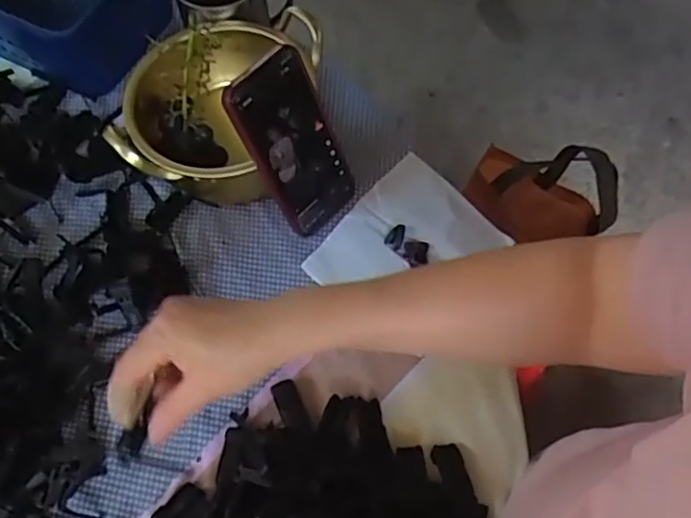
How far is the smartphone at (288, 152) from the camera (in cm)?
53.6
